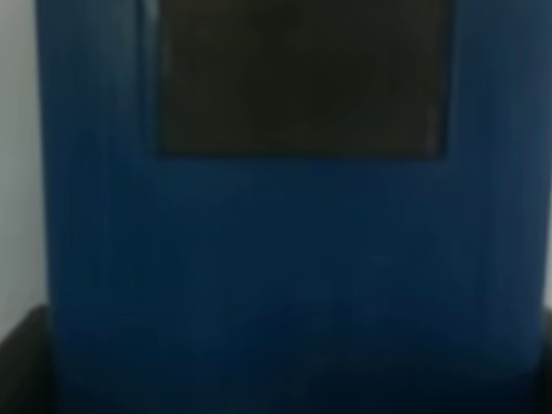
Q1. How far away from the viewer does point x=182, y=411 sit in centimeters? Format: JSON
A1. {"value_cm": 11.0}

Q2. i need the depth for the eraser at x=297, y=228
I need it in centimeters. Format: JSON
A2. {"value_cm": 10.7}

Q3. what is distance of point x=249, y=250 to the camera
I need it in centimeters. Format: JSON
A3. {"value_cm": 10.7}

Q4. how far away is the eraser at x=297, y=228 from point x=249, y=250
I need it in centimeters. Format: JSON
A4. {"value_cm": 0.6}

Q5. From where this photo was taken, how far away is point x=123, y=64 in centimeters? Format: JSON
A5. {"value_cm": 10.2}

Q6. Can you estimate how far point x=522, y=314 is from point x=478, y=189 in centimeters? Format: JSON
A6. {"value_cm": 1.6}

